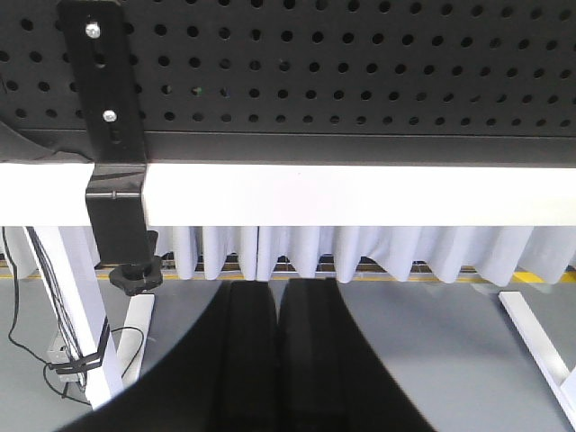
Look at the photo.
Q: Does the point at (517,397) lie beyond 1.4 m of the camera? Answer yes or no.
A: No
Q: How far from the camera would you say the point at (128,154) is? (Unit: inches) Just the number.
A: 10.1
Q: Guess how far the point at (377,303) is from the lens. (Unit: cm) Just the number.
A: 130.4
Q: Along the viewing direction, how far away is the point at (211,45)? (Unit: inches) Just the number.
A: 9.1
